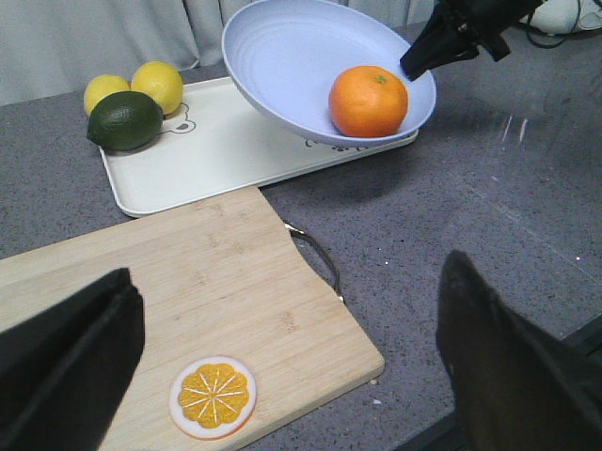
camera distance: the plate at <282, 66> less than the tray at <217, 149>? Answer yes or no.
Yes
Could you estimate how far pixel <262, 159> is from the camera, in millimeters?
557 millimeters
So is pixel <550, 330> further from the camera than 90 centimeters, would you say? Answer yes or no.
No
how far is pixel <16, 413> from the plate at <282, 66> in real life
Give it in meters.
0.467 meters
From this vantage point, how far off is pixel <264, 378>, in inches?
12.9 inches
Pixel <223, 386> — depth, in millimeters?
319 millimeters
